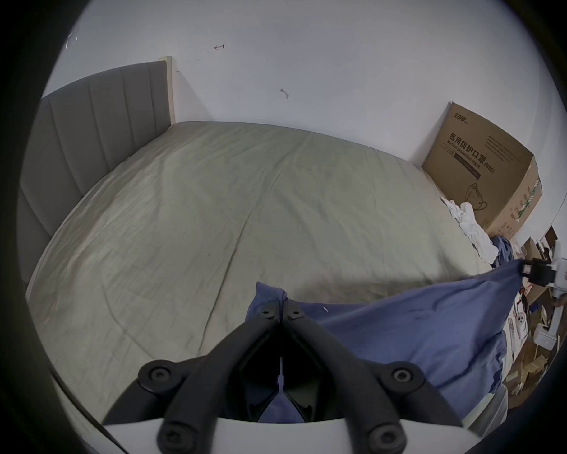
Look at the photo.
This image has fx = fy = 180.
Q1. Which is at less depth: the surface at (345, 282) or the surface at (186, 175)?
A1. surface at (345, 282)

Q2. What distance separates the surface at (188, 96) from the camera in millimeters? No need to be exact.
A2. 651

Q3. Do you think the surface at (242, 136) or the surface at (150, 319) is closer to the camera?
A3. surface at (150, 319)

Q4. Looking at this photo, what's the depth of the surface at (412, 283) in millimeters? No need to be exact.
A4. 279

Q5. Depth of the surface at (201, 334) from the viewer in millimeters? No need to be exact.
A5. 184

